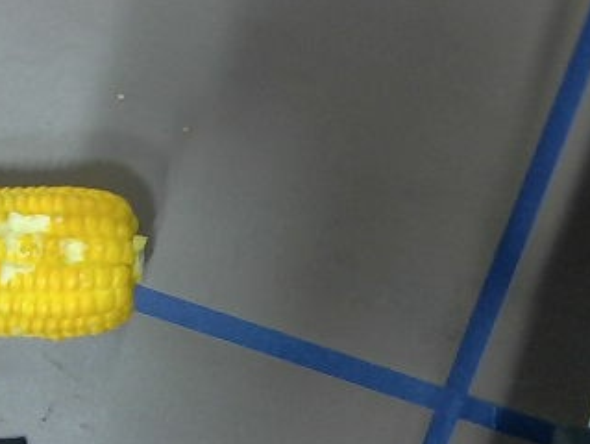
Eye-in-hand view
Query: Which is further off, the spot at <333, 430> or the spot at <28, 202>?
Result: The spot at <333, 430>, I'd say.
Query: Estimate how far from the lens the spot at <291, 374> is. Use centimetres.
Result: Its depth is about 33.9 centimeters.
Query: What depth would a depth sensor at the camera report for the spot at <561, 407> (centimetres)?
Result: That's 35.9 centimeters.
Query: How far off is the spot at <515, 250> from whoever took this picture (centimetres)?
Result: I'd say 34.2 centimeters.
Query: Give the depth of the spot at <555, 167> relative to the camera. Use centimetres.
Result: About 33.7 centimeters from the camera.
Query: how far is it the spot at <28, 202> to the spot at <241, 322>
Use centimetres.
Result: I'd say 9.7 centimeters.
Query: Checking: how far is the spot at <333, 430> from the spot at <555, 167> (centimetres)?
Result: Roughly 13.3 centimeters in a straight line.
Query: From this vantage point, how far off is the spot at <241, 322> (centimetres)?
Result: Roughly 33.1 centimeters.
